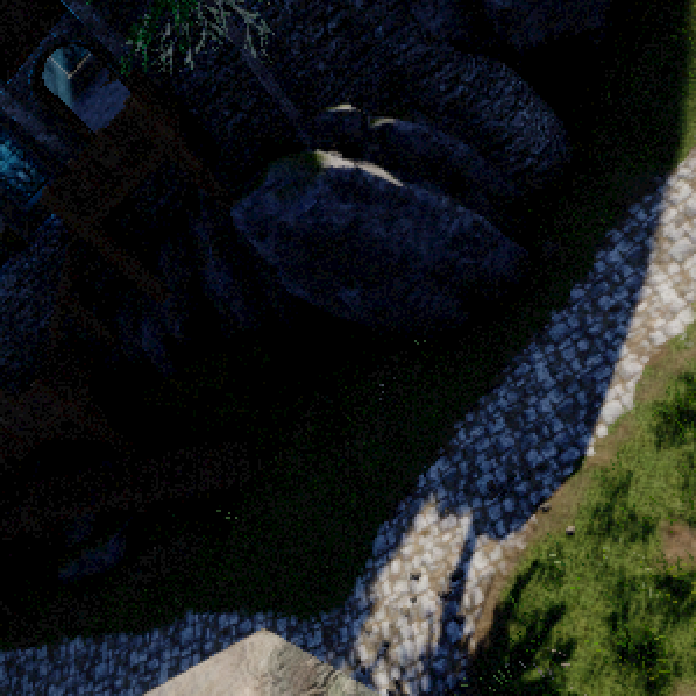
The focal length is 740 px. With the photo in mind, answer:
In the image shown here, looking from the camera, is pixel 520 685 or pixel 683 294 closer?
pixel 520 685

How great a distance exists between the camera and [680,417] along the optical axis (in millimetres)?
14561

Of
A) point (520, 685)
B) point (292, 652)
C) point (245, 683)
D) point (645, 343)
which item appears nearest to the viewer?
point (245, 683)

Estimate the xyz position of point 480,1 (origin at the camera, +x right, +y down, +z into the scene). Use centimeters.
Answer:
(275, -759, 1849)

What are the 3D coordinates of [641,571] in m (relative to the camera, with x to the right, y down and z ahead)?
(4.81, 3.83, 13.08)

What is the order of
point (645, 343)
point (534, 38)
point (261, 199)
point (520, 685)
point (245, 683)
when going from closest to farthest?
point (245, 683) < point (520, 685) < point (645, 343) < point (261, 199) < point (534, 38)

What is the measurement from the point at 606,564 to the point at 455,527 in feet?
10.7

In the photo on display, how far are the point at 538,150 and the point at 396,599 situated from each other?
11.9m

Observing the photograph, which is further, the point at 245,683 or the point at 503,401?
the point at 503,401

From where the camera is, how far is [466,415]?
58.2ft

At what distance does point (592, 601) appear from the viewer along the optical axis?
1320 cm

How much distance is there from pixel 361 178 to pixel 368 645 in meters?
9.93

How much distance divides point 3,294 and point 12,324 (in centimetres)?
106

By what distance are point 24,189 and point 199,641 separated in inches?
525

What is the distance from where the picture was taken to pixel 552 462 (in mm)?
15544

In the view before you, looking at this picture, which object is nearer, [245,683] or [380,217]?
[245,683]

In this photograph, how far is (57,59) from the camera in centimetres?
2979

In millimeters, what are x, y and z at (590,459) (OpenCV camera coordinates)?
(4516, 2250, 15078)

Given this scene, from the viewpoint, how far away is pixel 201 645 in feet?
57.0

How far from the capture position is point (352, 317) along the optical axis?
2115 cm

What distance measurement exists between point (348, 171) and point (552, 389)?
251 inches

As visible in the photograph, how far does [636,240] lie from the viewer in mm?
17957

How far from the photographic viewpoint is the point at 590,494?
1458cm
